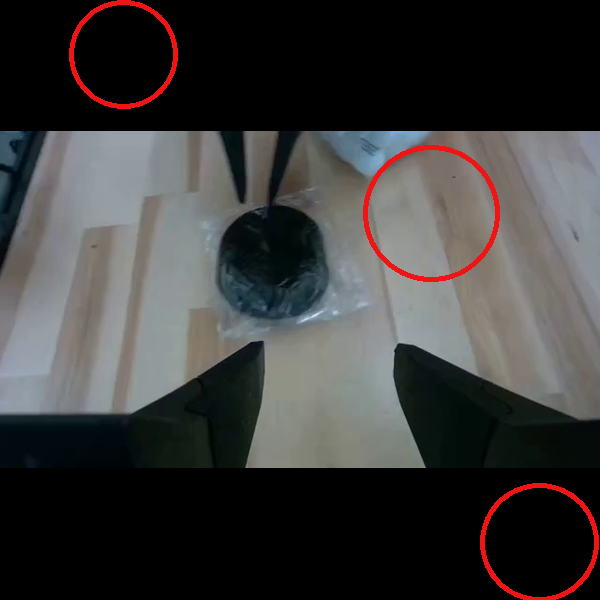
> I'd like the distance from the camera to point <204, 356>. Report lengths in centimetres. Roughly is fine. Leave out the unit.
19
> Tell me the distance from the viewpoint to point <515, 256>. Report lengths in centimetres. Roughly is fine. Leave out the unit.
21
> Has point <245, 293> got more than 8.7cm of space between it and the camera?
Yes.
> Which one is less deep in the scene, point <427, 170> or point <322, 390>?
point <322, 390>
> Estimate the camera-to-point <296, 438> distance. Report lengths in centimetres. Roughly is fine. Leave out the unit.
17
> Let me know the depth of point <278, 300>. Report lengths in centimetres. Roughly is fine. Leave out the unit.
20
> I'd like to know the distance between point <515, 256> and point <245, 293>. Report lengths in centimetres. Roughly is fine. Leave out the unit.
19
